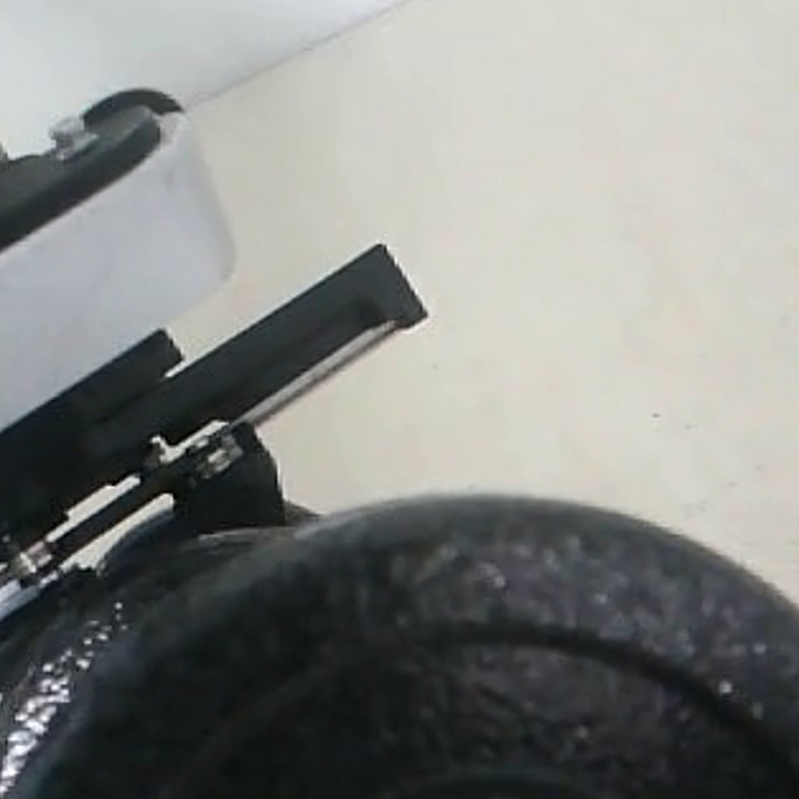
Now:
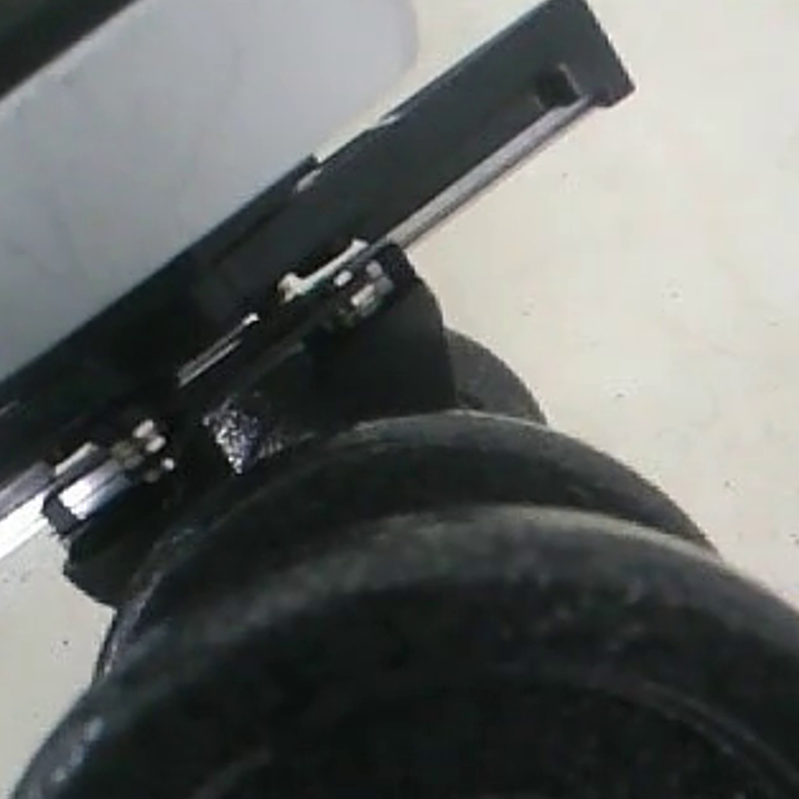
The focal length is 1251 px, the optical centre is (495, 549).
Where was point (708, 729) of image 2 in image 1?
moved
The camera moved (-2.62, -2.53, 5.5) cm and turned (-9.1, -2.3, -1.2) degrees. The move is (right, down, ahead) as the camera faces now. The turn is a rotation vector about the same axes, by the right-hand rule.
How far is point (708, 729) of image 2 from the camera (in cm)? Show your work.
Same point in image 1: it moved, so can't triangulate
Depth by eye ≈ 10.7 cm
